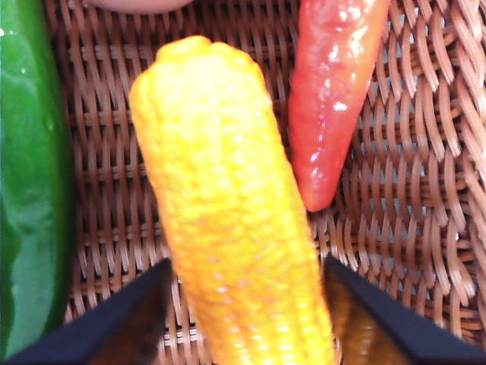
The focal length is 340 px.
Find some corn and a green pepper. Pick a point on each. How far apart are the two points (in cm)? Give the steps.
Corn: at (237, 230), depth ≈ 9.8 cm
Green pepper: at (38, 220), depth ≈ 11.3 cm
Gap in the image plane ≈ 6.5 cm
Depth gap = 11.3 - 9.8 = 1.5 cm
Distance = sqrt(gap in the image plane^2 + depth gap^2) = sqrt(6.5^2 + 1.5^2) = 6.7 cm
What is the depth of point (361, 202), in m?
0.14
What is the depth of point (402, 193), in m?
0.12
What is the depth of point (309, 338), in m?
0.10
